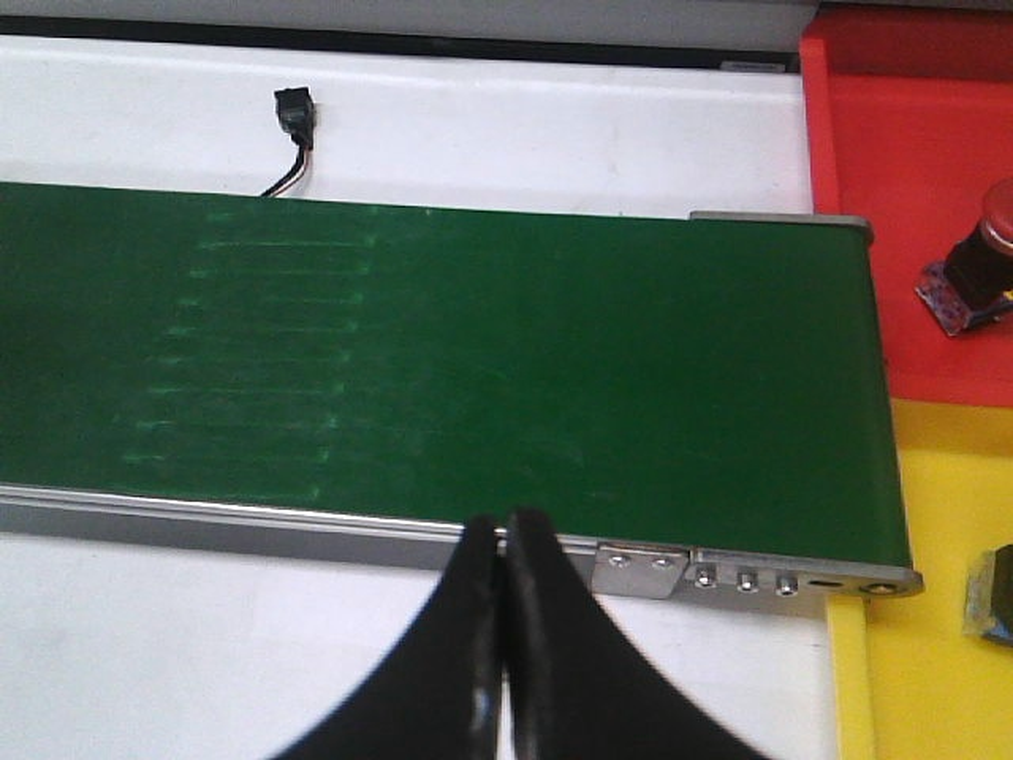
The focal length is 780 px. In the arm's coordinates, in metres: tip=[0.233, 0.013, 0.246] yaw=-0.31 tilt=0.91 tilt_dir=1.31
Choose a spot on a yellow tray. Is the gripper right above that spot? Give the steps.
Yellow tray: pixel (923, 689)
Where the gripper would land: (554, 720)
Gap right in the image ≈ 0.147 m
Gap up in the image ≈ 0.018 m
Image right, in the arm's axes = (cos(yaw), sin(yaw)) = (cos(-0.31), sin(-0.31)) = (0.952, -0.305)
Image up, in the arm's axes = (-sin(yaw), cos(yaw)) = (0.305, 0.952)
Move = gap right · image right + gap up · image up = 0.147 · (0.952, -0.305) + 0.018 · (0.305, 0.952) = (0.145, -0.028) m
Target = tip + move = (0.233, 0.013) + (0.145, -0.028) = (0.378, -0.015) m
Length of the move = √(0.145² + (-0.028)²) = 0.148 m
Lined up (within 0.02 m)? 0.148 ≥ 0.02, so no
